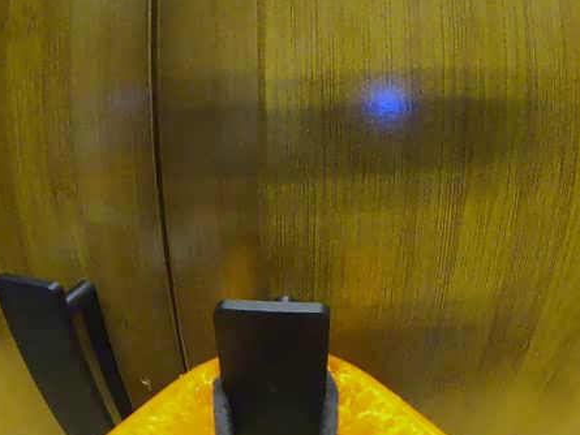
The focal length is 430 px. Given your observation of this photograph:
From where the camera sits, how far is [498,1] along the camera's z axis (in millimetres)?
94

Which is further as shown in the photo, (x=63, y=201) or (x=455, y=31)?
(x=63, y=201)

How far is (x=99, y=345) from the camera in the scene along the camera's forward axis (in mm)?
141

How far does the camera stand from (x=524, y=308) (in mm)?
127

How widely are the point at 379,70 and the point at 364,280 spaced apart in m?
0.072

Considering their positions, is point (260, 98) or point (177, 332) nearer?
point (260, 98)

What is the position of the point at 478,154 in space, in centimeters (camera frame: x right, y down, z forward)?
(5.5, -2.0, 11.1)

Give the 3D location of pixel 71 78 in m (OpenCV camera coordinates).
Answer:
(-0.070, -0.049, 0.113)

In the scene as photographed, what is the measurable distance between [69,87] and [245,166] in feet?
0.215

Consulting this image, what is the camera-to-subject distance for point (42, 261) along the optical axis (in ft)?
0.463

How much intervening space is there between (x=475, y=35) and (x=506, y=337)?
0.382 ft

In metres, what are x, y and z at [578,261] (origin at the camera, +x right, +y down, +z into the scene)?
(0.099, 0.019, 0.118)

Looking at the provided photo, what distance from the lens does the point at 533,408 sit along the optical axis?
14.5cm

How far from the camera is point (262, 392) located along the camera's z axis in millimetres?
109

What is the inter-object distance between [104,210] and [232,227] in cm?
4.3

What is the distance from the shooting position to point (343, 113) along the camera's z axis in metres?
0.112

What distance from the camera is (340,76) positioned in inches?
4.25

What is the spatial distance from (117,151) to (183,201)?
27 millimetres

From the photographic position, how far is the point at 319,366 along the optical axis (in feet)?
0.349

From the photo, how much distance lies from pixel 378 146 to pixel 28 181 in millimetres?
122

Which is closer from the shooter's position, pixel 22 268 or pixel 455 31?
pixel 455 31
